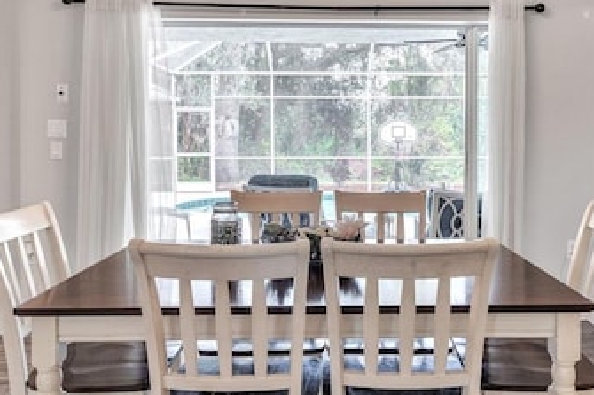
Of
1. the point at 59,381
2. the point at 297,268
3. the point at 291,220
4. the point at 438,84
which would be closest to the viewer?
the point at 297,268

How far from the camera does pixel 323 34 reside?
4.88 meters

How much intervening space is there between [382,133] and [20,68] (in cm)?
362

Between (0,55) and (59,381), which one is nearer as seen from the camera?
(59,381)

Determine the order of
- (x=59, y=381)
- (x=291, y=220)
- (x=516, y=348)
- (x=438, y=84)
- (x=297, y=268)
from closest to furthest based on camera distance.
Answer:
(x=297, y=268) → (x=59, y=381) → (x=516, y=348) → (x=291, y=220) → (x=438, y=84)

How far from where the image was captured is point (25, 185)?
156 inches

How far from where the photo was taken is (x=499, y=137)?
12.2 ft

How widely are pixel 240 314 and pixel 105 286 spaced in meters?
0.47

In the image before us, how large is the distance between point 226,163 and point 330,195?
1.13m

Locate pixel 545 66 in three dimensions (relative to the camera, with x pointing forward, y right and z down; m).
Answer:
(3.81, 1.61, -0.85)

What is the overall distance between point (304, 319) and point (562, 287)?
0.79 metres

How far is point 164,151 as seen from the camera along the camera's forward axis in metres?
3.87

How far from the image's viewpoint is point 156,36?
3.80 metres

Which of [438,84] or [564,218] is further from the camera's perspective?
[438,84]

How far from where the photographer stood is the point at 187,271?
4.61 ft

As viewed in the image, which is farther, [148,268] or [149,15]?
[149,15]

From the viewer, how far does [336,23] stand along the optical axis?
3.87 meters

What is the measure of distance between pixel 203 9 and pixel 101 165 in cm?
115

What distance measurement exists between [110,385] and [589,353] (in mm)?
2561

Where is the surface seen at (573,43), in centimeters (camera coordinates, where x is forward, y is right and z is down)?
(380, 179, -100)

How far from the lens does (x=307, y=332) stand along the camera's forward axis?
65.2 inches

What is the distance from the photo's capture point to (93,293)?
1.73m

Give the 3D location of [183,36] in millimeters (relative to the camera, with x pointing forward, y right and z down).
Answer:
(4140, -768, -1103)
